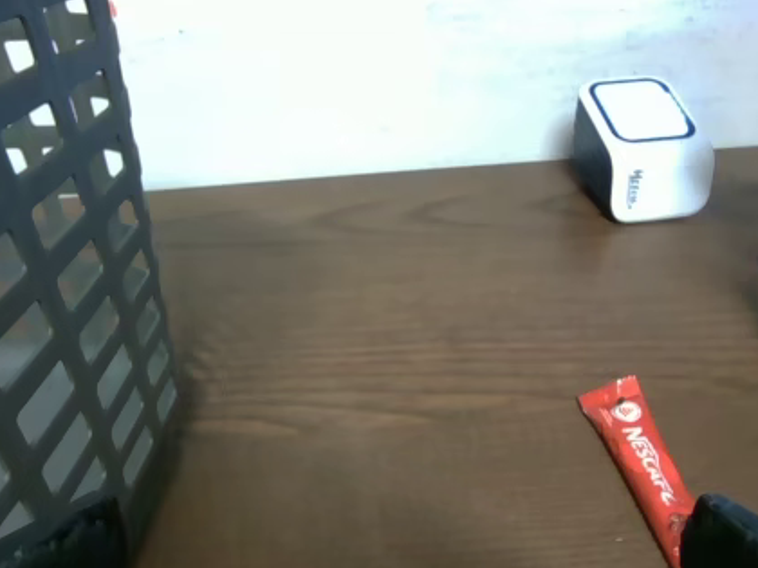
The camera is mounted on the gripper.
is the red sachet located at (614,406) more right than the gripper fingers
Yes.
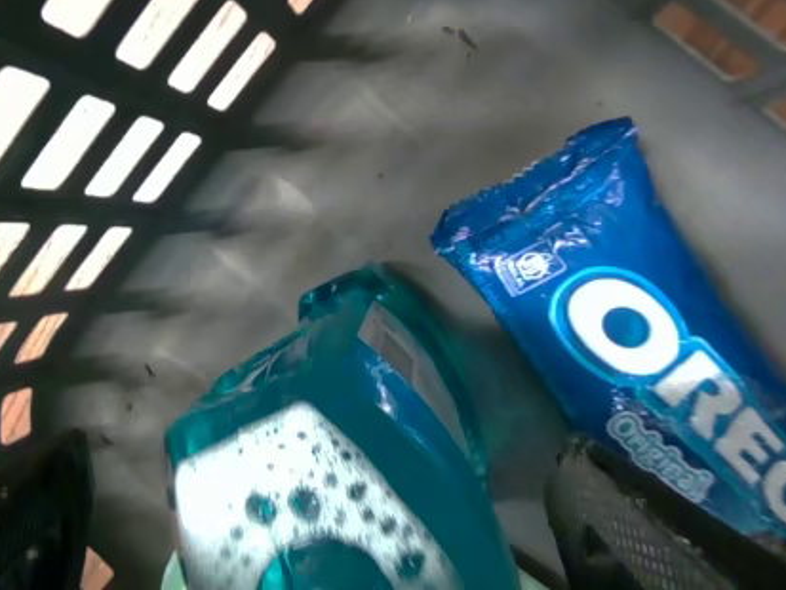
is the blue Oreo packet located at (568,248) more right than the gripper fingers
Yes.
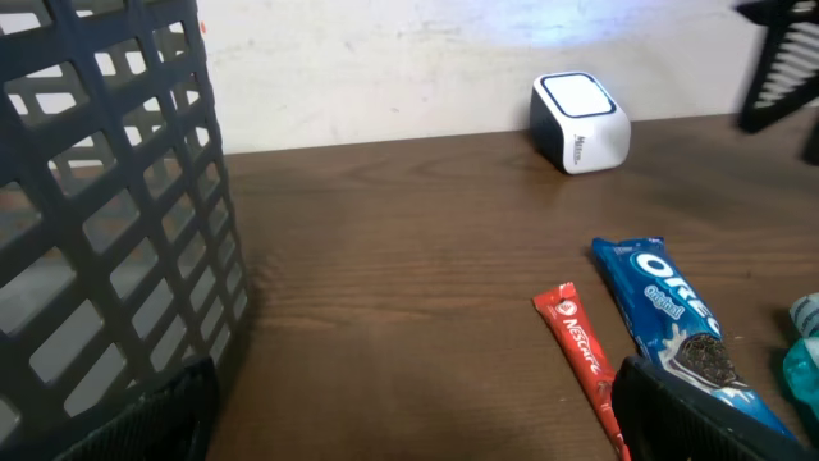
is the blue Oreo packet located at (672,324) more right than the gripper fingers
Yes.
